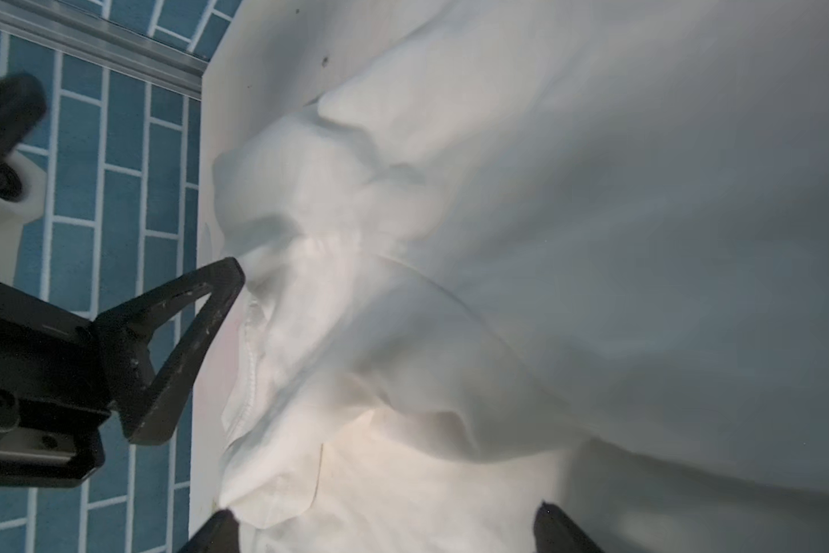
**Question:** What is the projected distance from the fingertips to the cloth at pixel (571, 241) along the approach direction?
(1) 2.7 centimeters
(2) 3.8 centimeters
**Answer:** 2

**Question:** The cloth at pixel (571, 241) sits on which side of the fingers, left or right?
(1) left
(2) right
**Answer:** 2

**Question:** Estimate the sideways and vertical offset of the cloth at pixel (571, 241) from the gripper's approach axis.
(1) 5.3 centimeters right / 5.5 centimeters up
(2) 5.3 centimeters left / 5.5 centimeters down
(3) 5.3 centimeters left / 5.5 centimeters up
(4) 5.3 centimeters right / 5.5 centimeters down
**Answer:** 1

